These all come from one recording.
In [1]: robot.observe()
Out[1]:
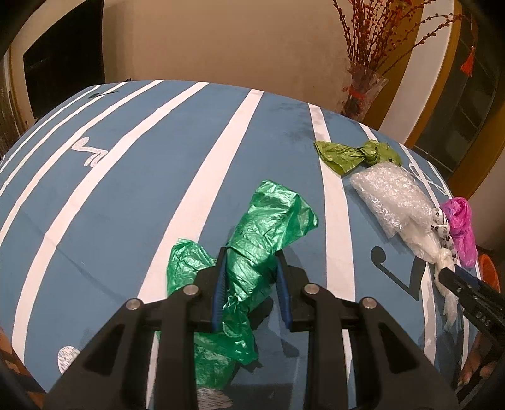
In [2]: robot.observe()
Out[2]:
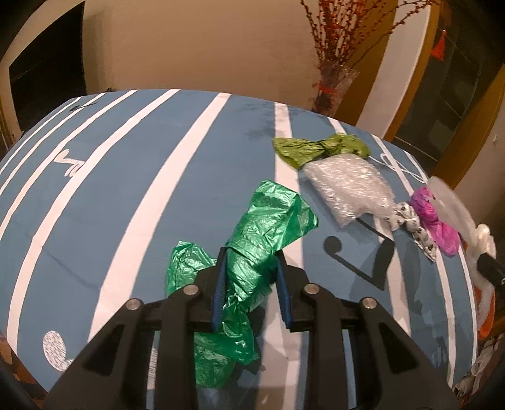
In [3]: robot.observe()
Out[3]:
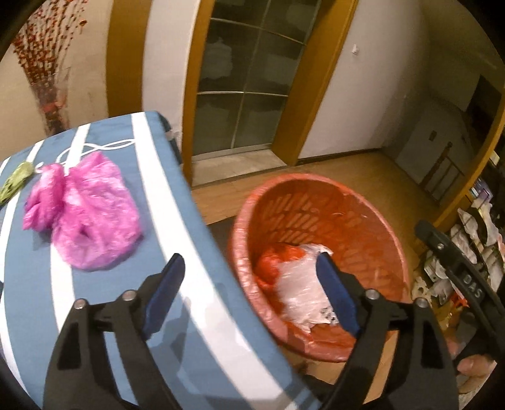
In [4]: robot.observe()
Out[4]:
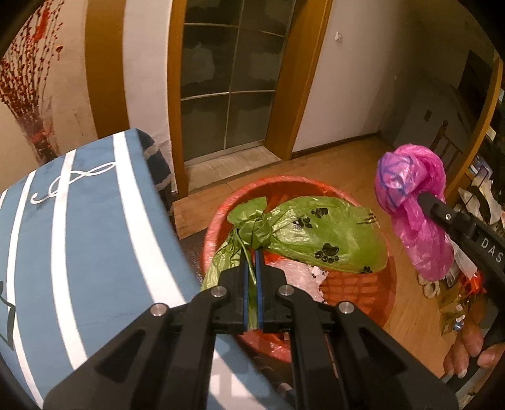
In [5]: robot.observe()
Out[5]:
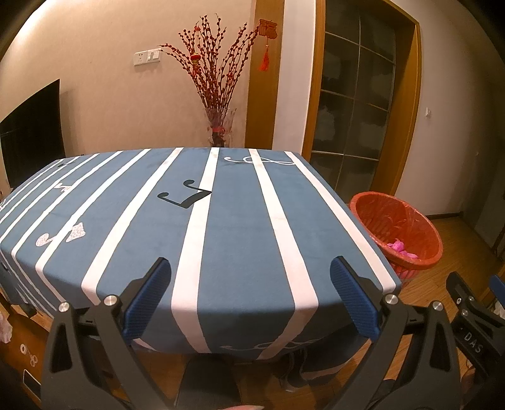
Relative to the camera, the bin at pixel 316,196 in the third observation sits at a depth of 0.33 m.
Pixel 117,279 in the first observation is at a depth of 0.11 m.
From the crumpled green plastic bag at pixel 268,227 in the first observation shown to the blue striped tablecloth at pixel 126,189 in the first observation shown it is 0.14 m.
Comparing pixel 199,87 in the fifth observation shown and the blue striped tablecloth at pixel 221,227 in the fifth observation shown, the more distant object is pixel 199,87 in the fifth observation shown.
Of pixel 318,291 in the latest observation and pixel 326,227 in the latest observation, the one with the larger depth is pixel 326,227 in the latest observation.
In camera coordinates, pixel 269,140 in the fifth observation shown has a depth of 1.08 m.
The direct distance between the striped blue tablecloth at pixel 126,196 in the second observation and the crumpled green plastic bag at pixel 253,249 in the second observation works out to 0.15 m.
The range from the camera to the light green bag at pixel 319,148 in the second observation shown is 0.26 m.
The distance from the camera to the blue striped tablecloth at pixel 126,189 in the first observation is 0.16 m.
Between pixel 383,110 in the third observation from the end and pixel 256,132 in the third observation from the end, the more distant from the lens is pixel 383,110 in the third observation from the end.
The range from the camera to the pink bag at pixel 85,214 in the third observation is 0.13 m.
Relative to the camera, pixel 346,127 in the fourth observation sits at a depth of 2.01 m.
